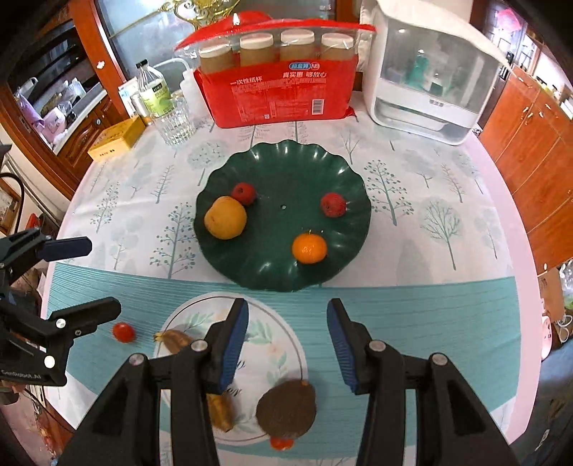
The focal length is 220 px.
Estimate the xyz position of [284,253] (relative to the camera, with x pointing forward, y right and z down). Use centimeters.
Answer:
(27.6, -0.3, 0.8)

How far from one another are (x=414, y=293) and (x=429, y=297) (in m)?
0.025

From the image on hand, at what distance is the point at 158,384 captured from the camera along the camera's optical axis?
6.2 cm

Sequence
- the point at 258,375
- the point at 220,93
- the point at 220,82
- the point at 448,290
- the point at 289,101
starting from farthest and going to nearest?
the point at 289,101 > the point at 220,93 > the point at 220,82 > the point at 448,290 > the point at 258,375

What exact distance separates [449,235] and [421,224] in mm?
55

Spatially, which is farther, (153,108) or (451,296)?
(153,108)

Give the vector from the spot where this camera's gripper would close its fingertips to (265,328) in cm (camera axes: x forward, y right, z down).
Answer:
(11.7, -2.7, 6.0)

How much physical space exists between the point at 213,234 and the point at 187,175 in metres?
0.172

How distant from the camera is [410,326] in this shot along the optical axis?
232 millimetres

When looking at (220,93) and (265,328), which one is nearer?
(265,328)

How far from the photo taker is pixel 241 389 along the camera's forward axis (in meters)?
0.216

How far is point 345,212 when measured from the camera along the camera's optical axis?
285 mm

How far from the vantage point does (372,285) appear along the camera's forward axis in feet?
0.844

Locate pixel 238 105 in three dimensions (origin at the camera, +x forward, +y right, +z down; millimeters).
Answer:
(339, -91, -263)

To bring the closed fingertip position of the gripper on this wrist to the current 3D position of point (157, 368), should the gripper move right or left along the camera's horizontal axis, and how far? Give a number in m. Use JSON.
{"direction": "left", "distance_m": 0.052}

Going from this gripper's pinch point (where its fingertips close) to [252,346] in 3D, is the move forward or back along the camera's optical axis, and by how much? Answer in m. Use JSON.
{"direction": "forward", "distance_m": 0.108}

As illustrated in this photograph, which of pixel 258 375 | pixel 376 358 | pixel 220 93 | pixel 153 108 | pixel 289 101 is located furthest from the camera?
pixel 153 108

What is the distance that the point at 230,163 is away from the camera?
0.322 metres

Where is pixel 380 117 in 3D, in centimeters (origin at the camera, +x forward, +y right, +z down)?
(36.6, 19.2, -26.7)

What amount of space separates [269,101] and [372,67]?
21.0 cm

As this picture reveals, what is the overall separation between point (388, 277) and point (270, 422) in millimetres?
219

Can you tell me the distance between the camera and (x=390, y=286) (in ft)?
0.836

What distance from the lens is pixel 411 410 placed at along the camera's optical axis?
7.29 inches

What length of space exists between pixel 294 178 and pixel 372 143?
179 millimetres

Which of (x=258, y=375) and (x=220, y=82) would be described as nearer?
(x=258, y=375)

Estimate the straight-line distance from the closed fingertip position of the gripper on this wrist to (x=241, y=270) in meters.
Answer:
0.143

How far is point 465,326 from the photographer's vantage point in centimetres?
21.9
